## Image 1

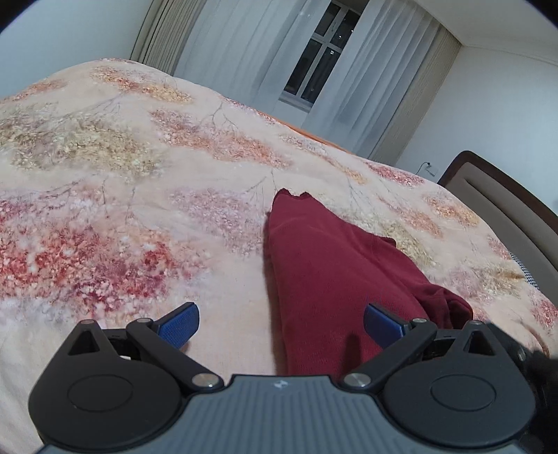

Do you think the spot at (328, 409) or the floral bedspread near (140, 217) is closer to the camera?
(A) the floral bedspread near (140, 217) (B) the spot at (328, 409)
(B)
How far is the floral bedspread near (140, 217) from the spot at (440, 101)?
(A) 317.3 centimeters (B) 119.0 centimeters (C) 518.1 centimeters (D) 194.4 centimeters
(A)
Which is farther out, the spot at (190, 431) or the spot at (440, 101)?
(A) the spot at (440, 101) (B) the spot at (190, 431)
(A)
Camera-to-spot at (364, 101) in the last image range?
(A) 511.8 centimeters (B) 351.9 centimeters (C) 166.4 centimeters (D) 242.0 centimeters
(D)
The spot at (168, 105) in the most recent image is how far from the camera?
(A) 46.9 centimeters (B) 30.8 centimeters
(A)
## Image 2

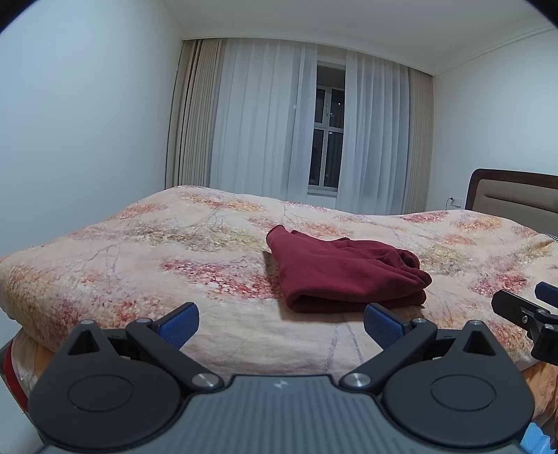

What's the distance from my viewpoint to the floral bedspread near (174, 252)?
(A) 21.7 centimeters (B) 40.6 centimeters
(B)
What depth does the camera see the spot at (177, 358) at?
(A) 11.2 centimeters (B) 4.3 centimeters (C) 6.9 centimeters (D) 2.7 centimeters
(C)
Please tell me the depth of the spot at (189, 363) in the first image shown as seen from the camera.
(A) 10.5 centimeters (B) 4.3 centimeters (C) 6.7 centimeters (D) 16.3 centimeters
(C)
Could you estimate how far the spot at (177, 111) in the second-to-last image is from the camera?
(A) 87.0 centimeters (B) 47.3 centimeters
(B)
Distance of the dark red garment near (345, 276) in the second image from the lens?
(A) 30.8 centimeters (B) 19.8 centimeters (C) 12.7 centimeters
(A)
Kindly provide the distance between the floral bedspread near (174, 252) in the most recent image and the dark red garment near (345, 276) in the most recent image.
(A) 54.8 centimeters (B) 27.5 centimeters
(B)
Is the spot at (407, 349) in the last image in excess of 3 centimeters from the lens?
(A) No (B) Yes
(B)
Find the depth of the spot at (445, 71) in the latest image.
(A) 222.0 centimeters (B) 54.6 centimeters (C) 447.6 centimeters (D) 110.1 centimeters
(A)
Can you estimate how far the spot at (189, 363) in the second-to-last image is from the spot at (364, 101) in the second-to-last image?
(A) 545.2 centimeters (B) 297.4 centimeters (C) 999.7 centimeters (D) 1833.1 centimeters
(B)
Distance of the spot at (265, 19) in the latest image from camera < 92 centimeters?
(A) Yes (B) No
(B)
